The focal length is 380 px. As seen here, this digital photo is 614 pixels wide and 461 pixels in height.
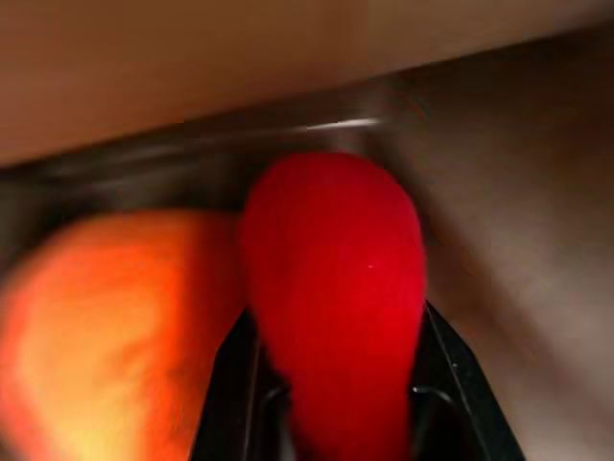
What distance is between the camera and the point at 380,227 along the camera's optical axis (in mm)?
66

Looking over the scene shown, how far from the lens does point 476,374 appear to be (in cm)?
6.3

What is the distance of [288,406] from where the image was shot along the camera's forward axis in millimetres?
62

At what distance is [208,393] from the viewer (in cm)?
6.0

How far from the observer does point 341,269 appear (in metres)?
0.062

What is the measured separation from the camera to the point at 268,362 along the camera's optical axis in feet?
0.207

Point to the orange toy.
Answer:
(106,326)

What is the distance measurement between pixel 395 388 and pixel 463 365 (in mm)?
13

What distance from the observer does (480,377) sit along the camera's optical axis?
0.205ft

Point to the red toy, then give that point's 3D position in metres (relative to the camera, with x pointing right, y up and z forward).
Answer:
(336,288), at (0.006, -0.010, 0.061)

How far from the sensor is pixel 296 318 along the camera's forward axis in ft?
0.203

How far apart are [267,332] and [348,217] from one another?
0.080 ft

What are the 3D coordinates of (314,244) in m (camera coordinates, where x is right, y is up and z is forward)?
(0.002, -0.003, 0.063)

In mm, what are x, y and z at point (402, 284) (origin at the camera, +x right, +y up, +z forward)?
(17, -10, 64)
